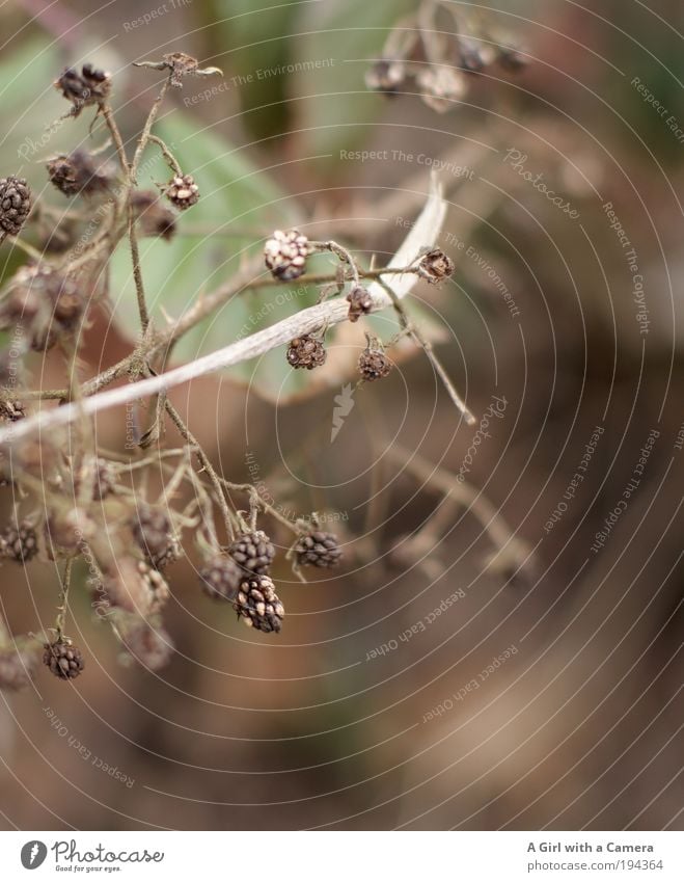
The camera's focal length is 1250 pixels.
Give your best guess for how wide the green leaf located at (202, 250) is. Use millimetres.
It measures about 48 millimetres.
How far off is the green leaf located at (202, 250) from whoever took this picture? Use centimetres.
That's 30.3 centimetres.
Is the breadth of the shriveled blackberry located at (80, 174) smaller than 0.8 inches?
yes
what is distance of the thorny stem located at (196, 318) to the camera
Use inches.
It's roughly 9.8 inches from the lens.
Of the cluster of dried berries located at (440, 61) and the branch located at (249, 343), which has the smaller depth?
It's the branch.
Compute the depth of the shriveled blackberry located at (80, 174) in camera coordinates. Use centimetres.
The depth is 24.1 centimetres.
